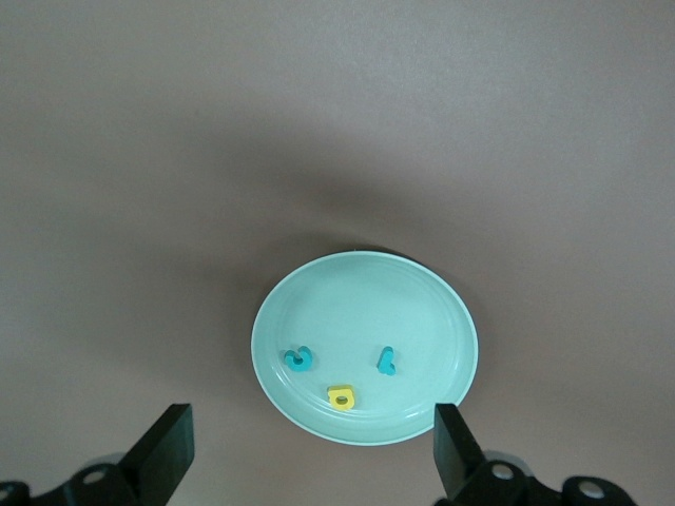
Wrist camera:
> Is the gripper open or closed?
The gripper is open.
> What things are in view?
A turquoise plate, two small blue pieces, a small yellow piece and two black gripper fingers
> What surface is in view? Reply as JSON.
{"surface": "plain, smooth, grey-beige"}
> How much distance lies between point (233,422) and point (297,401), point to point, in millimeters?
85
> Work out how far the green plate at (422,306) is from point (545,277). In millimeters, please.
107
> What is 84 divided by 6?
14
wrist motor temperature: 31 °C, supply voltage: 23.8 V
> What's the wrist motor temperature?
31 °C
